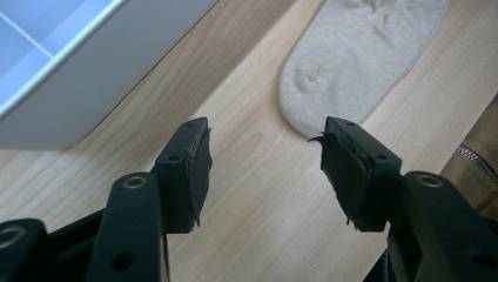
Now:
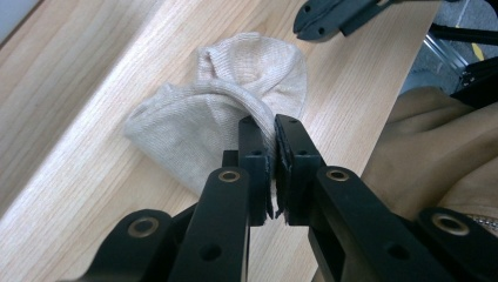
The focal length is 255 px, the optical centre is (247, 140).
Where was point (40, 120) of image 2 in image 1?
[255, 22]
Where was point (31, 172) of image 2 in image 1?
[246, 52]
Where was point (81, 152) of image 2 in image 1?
[275, 45]
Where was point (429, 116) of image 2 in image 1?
out of view
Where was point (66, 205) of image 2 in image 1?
[263, 76]
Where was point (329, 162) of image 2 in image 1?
[455, 89]
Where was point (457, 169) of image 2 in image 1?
out of view
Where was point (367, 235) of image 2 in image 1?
on the gripper
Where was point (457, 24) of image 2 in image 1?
out of view
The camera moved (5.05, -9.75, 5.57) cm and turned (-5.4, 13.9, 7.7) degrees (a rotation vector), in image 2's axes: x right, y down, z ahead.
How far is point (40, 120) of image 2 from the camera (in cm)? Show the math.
Match in image 1: (255, 22)
Lens distortion: small
Without the rotation = (255, 22) rotated by (5.4, -13.9, -7.7) degrees = (172, -9)
Disparity in x = 172 - 40 = 132 px
Pixels from centre = 172 - 247 = -75 px
Depth = (focal length × move right - pixels from centre × move ahead) / disparity = (255 × 5.05 - (-75) × 5.57) / 132 = (1287.75 - (-417.75)) / 132 = 1705.5 / 132 = 12.9 cm
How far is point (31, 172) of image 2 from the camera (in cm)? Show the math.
Match in image 1: (246, 52)
Lens distortion: small
Without the rotation = (246, 52) rotated by (5.4, -13.9, -7.7) degrees = (167, 25)
Disparity in y = 25 - 172 = -147 px
Pixels from centre = 25 - 140 = -115 px
Depth = (focal length × move down - pixels from centre × move ahead) / disparity = (255 × (-9.75) - (-115) × 5.57) / (-147) = (-2486.25 - (-640.55)) / (-147) = -1845.7 / (-147) = 12.6 cm
